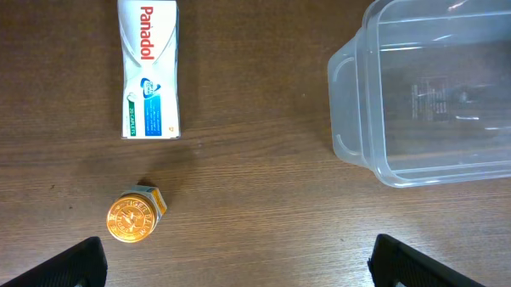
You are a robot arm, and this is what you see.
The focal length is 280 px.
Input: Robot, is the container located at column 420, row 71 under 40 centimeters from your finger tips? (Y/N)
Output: Y
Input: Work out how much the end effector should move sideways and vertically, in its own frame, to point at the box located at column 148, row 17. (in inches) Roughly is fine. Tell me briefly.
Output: Move the gripper 3 inches left and 3 inches up.
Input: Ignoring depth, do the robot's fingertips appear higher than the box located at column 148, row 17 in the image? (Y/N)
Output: N.
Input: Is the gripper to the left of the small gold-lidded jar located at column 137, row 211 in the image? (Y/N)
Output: N
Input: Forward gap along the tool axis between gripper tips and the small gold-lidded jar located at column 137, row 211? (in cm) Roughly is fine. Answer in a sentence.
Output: The forward offset of the small gold-lidded jar located at column 137, row 211 from the gripper's fingertips along the approach axis is 11 centimeters.
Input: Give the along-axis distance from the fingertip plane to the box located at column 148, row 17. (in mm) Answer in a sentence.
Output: Depth-wise, along the approach, the box located at column 148, row 17 lies in front of the fingers by 193 millimeters.
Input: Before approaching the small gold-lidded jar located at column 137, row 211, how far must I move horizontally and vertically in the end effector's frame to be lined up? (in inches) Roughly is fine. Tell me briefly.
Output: Move the gripper 3 inches left and 3 inches down.
